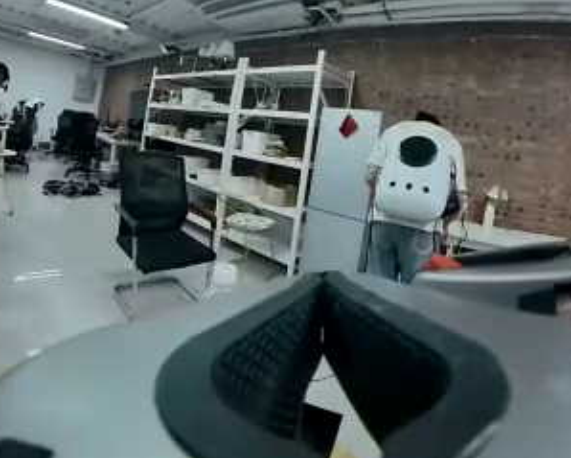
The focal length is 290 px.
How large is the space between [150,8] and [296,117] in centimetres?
290.0

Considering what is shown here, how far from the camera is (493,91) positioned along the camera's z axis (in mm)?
1786

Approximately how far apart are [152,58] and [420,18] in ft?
14.979

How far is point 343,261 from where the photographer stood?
2.246 metres

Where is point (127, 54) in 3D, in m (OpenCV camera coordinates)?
(-3.238, -3.172, 4.632)

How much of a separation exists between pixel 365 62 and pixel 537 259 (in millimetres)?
2793

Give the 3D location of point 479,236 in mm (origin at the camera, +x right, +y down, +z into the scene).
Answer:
(1281, 123, 1751)

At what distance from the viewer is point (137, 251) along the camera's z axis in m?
1.520

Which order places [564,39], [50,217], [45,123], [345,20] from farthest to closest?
[45,123] → [50,217] → [345,20] → [564,39]

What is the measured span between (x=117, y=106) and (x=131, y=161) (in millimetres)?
4420

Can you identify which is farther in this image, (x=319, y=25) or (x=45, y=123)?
(x=45, y=123)

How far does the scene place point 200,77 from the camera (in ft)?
9.802

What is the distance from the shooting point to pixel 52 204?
305.7cm

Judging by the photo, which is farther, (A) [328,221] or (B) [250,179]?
(B) [250,179]

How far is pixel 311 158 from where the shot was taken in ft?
7.589

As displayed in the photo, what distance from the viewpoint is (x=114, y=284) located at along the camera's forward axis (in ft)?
6.628

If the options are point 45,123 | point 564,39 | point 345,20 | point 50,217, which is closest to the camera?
point 564,39

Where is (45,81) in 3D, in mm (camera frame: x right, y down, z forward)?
(-4793, -2430, 4295)

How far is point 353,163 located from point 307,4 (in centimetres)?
168.7

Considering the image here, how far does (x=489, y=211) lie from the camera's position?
1911mm

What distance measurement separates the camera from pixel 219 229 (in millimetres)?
2884

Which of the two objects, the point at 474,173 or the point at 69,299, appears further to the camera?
the point at 474,173

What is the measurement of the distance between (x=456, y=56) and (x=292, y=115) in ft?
5.034
